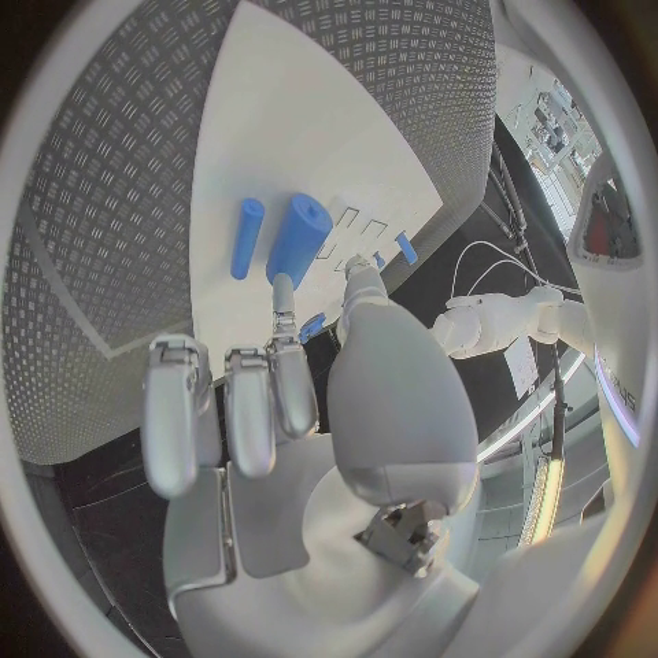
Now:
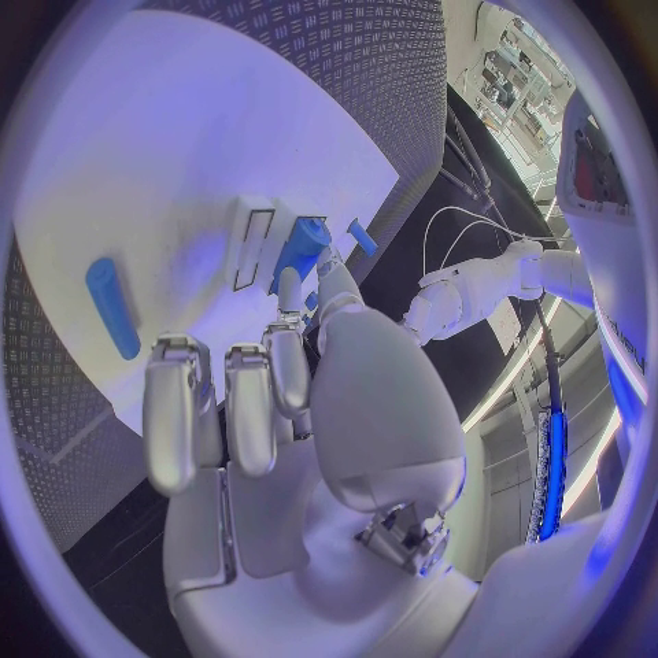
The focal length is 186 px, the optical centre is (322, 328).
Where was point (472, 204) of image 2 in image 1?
[506, 242]
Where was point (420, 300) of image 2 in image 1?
[444, 319]
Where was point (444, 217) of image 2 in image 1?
[478, 249]
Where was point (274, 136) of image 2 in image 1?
[369, 160]
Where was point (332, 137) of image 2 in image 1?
[401, 168]
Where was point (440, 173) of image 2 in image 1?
[480, 206]
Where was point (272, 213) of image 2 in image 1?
[356, 211]
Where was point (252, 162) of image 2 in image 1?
[353, 173]
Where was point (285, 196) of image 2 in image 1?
[363, 201]
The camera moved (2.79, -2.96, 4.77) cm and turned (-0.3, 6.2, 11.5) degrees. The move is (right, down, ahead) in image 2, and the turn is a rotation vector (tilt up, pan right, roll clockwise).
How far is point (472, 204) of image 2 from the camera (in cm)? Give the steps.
Match in image 1: (506, 242)
Lens distortion: too large to triangulate
Depth ≈ 50.1 cm
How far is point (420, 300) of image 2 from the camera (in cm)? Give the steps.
Match in image 1: (444, 319)
Lens distortion: too large to triangulate
Depth ≈ 30.6 cm
